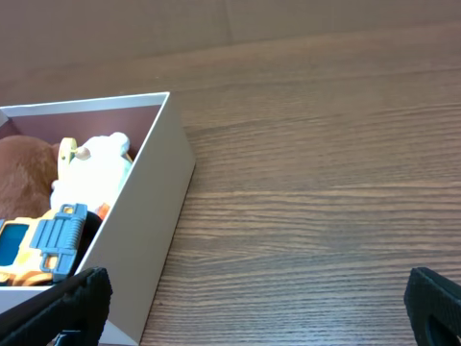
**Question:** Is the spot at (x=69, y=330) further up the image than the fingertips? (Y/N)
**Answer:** N

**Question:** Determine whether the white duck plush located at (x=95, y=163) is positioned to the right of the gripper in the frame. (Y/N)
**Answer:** N

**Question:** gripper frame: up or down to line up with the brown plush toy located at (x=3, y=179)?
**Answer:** Down

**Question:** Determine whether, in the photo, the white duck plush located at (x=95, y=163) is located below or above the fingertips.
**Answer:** Above

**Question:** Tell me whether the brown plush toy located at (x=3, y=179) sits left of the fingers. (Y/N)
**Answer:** Y

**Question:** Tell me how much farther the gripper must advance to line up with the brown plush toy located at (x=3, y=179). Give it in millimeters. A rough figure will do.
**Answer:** Roughly 163 millimetres

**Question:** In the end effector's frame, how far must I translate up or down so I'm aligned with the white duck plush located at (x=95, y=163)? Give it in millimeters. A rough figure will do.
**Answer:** Down by 34 millimetres

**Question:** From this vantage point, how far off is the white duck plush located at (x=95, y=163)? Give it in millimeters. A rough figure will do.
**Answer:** Roughly 267 millimetres

